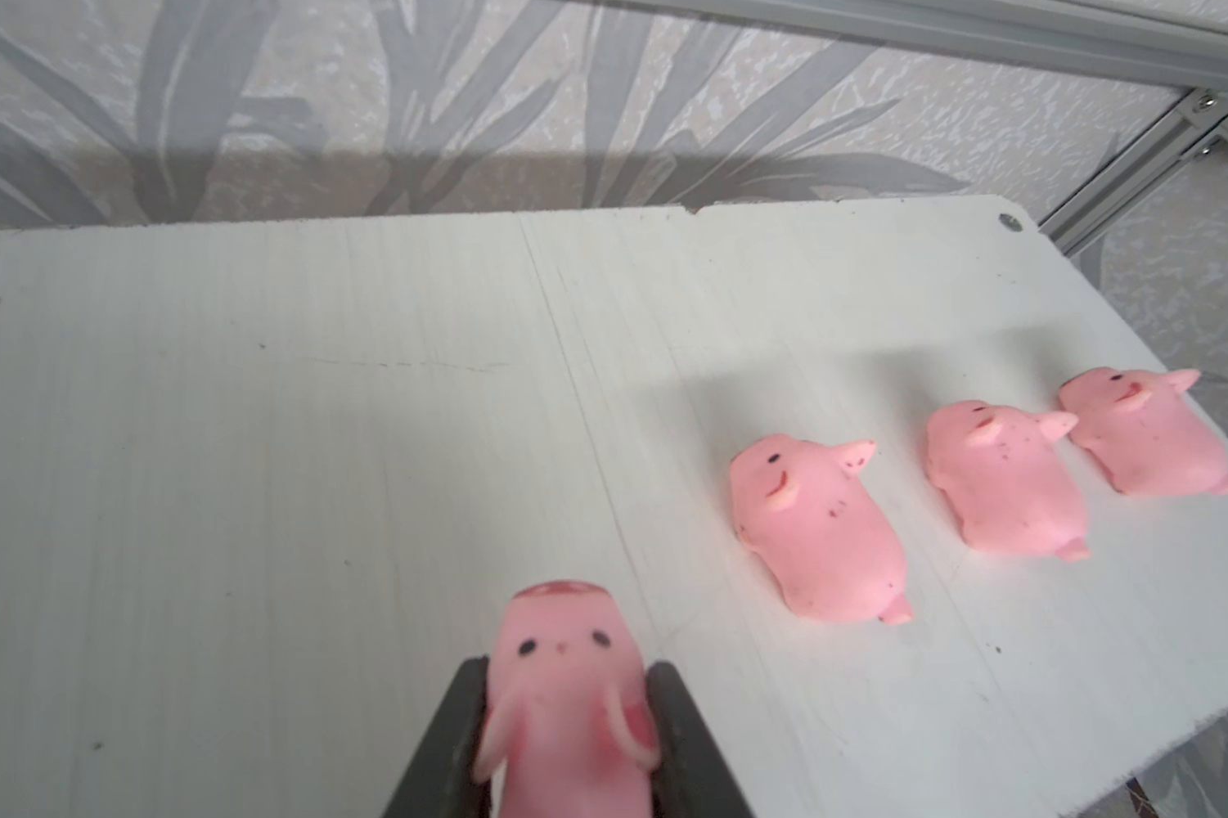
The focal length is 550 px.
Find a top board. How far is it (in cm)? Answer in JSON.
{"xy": [182, 497], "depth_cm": 12.2}
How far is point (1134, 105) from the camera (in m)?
0.472
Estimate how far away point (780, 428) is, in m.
0.173
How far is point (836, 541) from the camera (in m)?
0.130
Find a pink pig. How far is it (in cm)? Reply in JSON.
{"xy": [569, 725], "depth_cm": 7.5}
